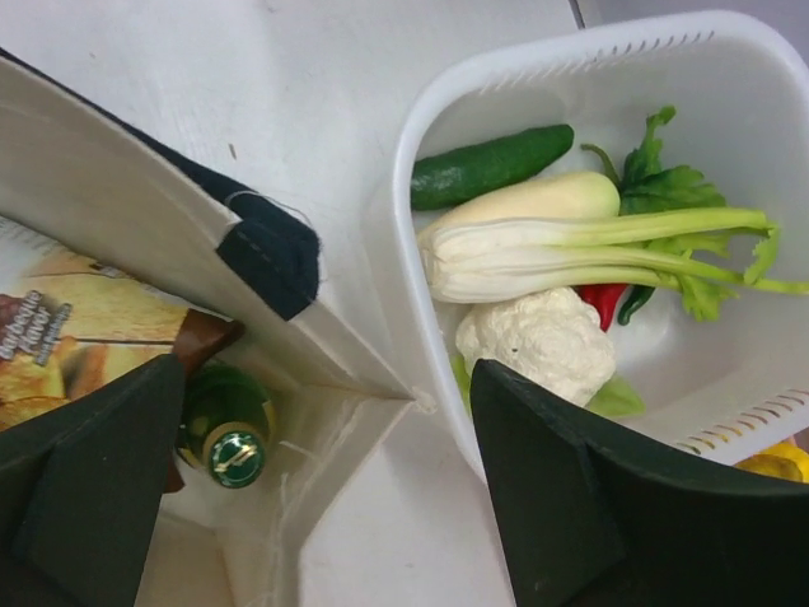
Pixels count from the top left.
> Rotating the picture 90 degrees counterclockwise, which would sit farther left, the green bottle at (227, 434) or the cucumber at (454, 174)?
The cucumber.
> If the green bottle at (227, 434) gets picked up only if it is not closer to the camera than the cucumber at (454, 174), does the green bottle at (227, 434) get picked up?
No.
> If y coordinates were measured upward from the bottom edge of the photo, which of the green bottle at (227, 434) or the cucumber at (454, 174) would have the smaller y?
The green bottle.
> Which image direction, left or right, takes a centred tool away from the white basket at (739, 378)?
Left.
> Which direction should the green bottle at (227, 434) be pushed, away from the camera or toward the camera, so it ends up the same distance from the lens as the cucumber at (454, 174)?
Away from the camera.
